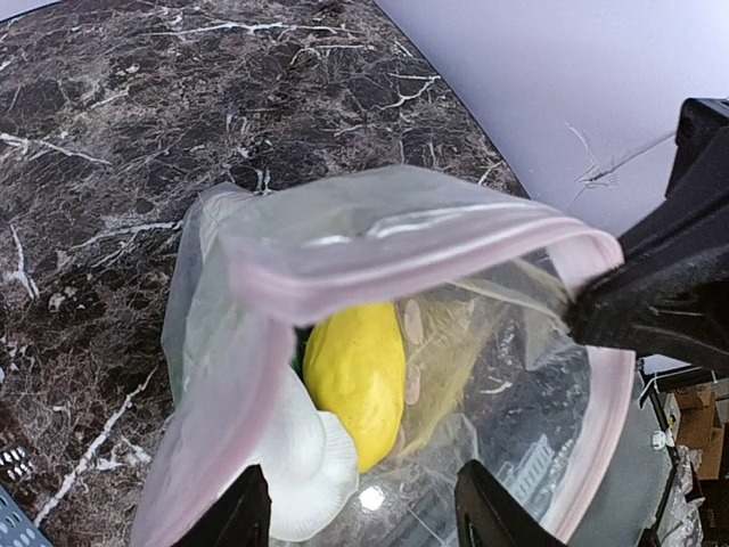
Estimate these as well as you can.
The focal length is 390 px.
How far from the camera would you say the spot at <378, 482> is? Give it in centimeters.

31.6 centimeters.

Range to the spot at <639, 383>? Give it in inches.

23.4 inches.

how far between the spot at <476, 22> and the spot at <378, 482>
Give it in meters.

0.669 meters.

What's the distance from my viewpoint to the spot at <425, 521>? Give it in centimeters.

32.2 centimeters.

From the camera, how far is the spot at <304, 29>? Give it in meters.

0.471 meters.

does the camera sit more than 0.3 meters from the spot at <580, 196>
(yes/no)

Yes.

